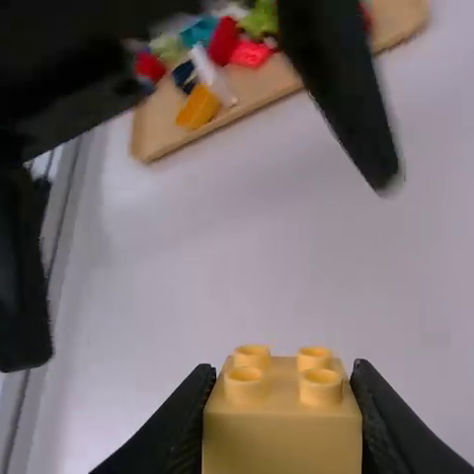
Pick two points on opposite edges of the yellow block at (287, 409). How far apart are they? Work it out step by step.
True size: about 3.1 cm
Endpoints: (204, 409), (358, 409)
Size in the image = 358 - 204 = 154 px
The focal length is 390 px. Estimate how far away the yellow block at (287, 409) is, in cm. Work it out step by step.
Depth = focal length * true size / size in the image = 390 * 3.1 / 154 = 7.9 cm
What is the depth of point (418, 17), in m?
0.398
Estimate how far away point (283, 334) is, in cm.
29.6
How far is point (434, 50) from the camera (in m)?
0.374
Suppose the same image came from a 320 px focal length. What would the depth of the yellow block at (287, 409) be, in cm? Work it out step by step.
Depth = focal length * true size / size in the image = 320 * 3.1 / 154 = 6.4 cm
